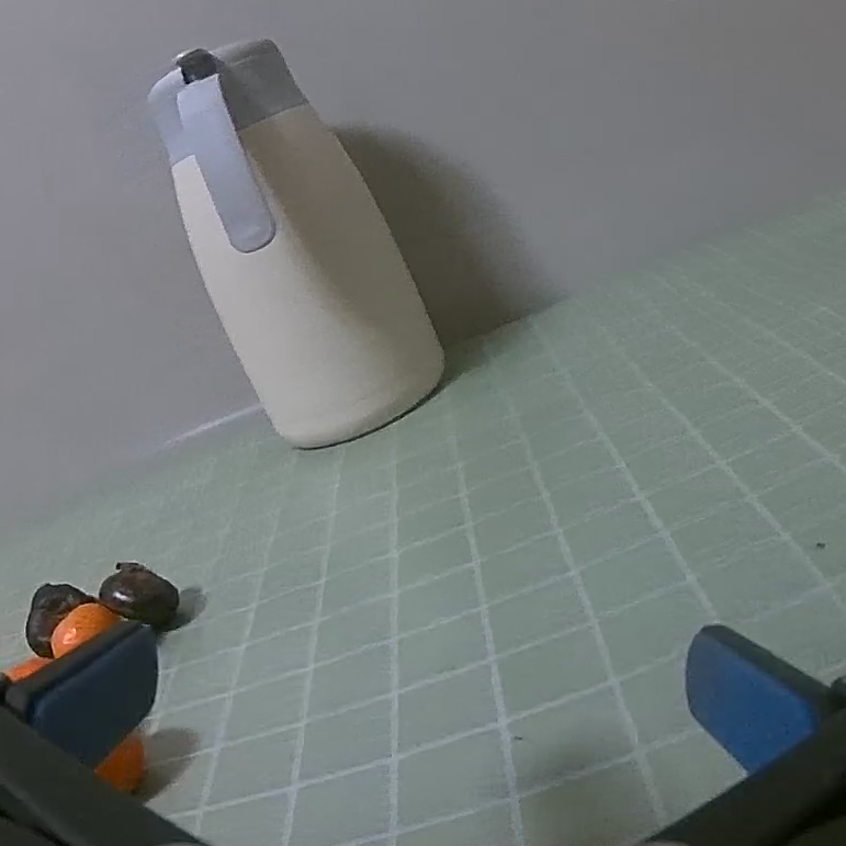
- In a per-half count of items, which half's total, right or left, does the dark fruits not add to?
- right
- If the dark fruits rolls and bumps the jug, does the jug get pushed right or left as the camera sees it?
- right
